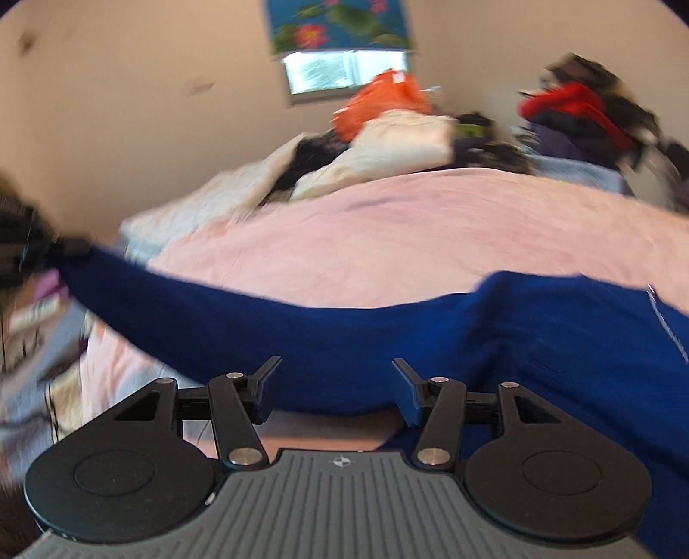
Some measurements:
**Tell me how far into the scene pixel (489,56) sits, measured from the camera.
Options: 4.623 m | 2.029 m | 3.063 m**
2.029 m

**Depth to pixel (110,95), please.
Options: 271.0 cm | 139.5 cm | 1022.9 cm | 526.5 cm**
139.5 cm

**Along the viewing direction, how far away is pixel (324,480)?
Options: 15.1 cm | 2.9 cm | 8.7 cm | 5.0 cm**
5.0 cm

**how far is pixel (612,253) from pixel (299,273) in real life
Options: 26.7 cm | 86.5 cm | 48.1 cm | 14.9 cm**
48.1 cm

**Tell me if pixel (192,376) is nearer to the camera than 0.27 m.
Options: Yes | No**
Yes

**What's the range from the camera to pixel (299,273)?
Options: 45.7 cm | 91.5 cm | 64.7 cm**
45.7 cm

